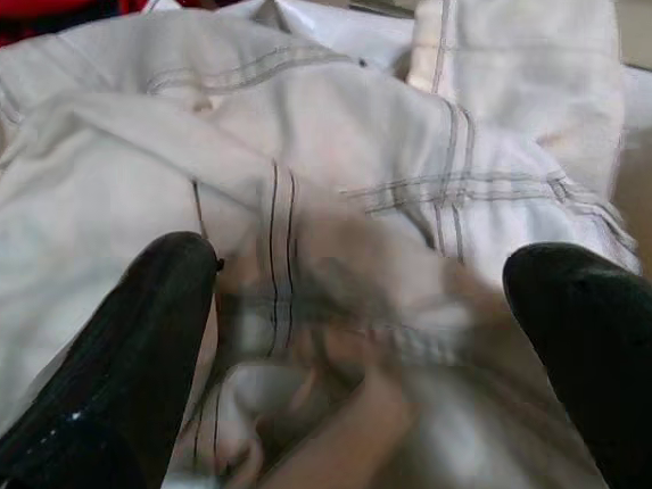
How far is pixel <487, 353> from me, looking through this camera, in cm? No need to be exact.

10

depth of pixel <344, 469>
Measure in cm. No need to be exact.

9

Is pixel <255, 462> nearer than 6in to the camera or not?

Yes

